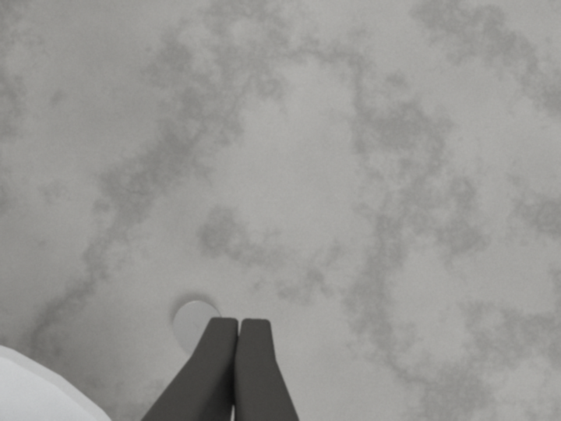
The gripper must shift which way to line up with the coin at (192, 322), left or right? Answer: Left.
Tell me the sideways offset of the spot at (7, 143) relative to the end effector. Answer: Left 8.9 centimeters.
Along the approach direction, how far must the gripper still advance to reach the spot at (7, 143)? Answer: Approx. 4.8 centimeters.
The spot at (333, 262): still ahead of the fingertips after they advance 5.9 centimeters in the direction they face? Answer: No.
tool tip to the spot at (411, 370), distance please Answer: Approx. 7.1 centimeters.
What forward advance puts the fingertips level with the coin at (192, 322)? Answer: Approx. 2.9 centimeters.
